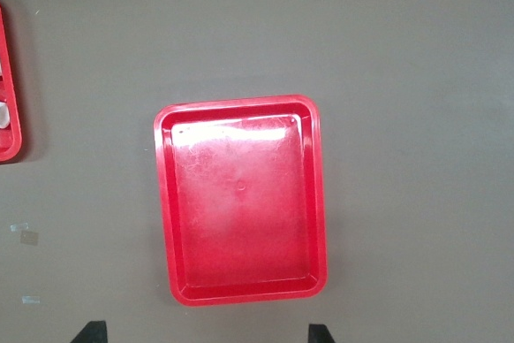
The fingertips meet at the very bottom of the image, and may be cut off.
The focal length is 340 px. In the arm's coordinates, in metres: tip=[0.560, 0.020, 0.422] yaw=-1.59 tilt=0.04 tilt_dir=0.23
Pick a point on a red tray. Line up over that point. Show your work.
Red tray: pixel (240, 161)
Going straight down, the gripper lands at: (227, 221)
Offset right in the image ≈ 0.024 m
Offset up in the image ≈ 0.101 m
Image right, in the arm's axes = (cos(yaw), sin(yaw)) = (cos(-1.59), sin(-1.59)) = (-0.019, -1.000)
Image up, in the arm's axes = (-sin(yaw), cos(yaw)) = (1.000, -0.019)
Move = offset right × image right + offset up × image up = 0.024 × (-0.019, -1.000) + 0.101 × (1.000, -0.019) = (0.101, -0.026) m
Target = tip + move = (0.560, 0.020) + (0.101, -0.026) = (0.661, -0.006) m
Distance to move = √(0.101² + (-0.026)²) = 0.104 m
Already lined up (within 0.02 m)? 0.104 ≥ 0.02, so no
